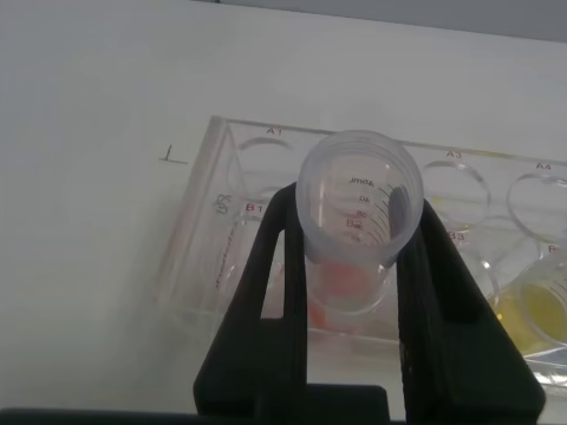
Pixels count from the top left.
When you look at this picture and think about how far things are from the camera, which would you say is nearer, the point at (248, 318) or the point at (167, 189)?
point at (248, 318)
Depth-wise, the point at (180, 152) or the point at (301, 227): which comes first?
point at (301, 227)
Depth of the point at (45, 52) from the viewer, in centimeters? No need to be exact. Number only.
29
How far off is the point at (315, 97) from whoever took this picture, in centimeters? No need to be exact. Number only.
26
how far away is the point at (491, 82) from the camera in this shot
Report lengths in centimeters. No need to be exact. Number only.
26
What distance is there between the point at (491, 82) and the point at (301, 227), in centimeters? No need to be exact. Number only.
24
